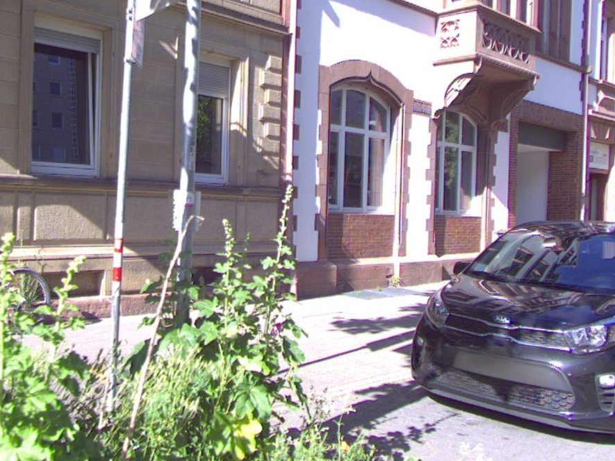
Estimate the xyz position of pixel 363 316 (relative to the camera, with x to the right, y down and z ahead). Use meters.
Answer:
(0.71, 1.11, 9.63)

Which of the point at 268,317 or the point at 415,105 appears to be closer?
the point at 268,317

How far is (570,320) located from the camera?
527cm

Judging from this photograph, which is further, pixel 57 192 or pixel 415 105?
pixel 415 105

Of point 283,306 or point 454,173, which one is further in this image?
point 454,173

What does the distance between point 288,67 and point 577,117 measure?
11.2 metres

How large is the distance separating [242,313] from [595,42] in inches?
601

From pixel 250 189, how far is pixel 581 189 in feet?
41.4

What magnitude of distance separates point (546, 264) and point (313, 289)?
458cm

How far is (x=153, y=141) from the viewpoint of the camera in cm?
878

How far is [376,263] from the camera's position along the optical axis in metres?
12.8

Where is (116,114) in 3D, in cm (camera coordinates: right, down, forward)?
(-236, -138, 828)

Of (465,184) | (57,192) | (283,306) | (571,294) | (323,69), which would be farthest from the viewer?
(465,184)

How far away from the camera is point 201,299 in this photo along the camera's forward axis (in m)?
9.34

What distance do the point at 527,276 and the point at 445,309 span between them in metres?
0.70

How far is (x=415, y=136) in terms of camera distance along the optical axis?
13695mm

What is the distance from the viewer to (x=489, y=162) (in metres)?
16.2

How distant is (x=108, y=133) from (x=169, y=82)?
47.5 inches

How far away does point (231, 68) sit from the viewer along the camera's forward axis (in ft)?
33.0

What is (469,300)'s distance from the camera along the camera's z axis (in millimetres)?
5659

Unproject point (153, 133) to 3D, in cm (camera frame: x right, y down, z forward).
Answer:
(-200, -121, 876)

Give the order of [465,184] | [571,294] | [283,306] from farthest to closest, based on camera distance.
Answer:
[465,184]
[283,306]
[571,294]

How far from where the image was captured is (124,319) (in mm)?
8023
